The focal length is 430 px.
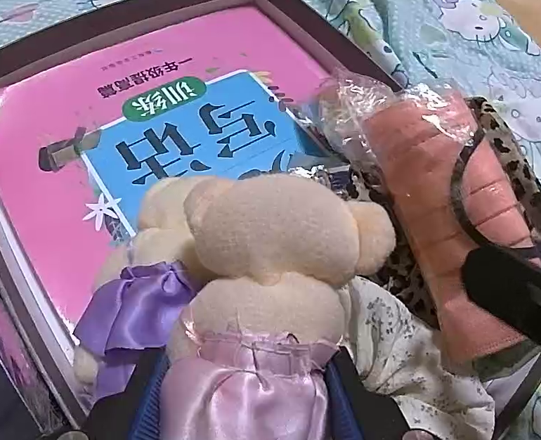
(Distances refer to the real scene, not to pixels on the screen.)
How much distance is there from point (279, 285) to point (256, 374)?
24mm

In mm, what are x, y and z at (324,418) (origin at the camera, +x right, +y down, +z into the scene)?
(14, 49, 98)

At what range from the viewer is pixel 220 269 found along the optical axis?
0.116 m

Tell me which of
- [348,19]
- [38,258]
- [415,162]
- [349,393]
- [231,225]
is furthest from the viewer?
[348,19]

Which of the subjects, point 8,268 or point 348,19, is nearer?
point 8,268

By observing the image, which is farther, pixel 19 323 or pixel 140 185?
pixel 140 185

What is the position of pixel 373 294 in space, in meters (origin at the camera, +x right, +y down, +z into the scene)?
(0.035, 0.025, 0.143)

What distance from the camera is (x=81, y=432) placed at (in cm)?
7.5

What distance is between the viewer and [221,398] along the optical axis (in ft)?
0.298

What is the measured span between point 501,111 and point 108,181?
0.932 ft

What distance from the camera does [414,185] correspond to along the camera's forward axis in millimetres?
139

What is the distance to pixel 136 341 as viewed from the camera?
12.1 cm

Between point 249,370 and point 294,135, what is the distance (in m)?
0.163

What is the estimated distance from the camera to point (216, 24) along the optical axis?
27.0 cm

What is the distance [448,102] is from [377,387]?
102mm

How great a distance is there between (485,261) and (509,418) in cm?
10.6

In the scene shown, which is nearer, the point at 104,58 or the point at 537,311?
the point at 537,311

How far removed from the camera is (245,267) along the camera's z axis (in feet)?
0.371

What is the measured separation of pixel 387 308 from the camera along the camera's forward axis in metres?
0.143

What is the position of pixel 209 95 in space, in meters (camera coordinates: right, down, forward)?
(-0.034, -0.071, 0.239)

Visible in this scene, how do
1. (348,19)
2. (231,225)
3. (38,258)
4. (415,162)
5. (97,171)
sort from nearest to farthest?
(231,225), (415,162), (38,258), (97,171), (348,19)

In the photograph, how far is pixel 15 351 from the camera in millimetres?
118

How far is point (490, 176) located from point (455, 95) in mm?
35
